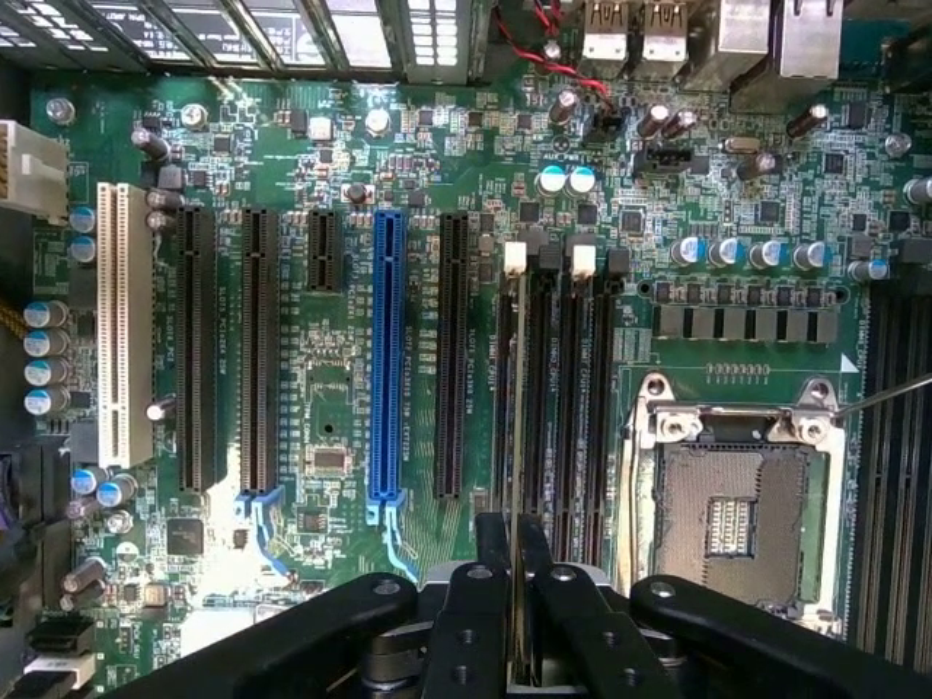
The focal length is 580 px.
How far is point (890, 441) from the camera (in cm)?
19.2
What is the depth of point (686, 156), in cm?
17.6
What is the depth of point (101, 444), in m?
0.171
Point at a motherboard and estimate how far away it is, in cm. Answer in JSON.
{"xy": [373, 316], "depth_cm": 18.0}
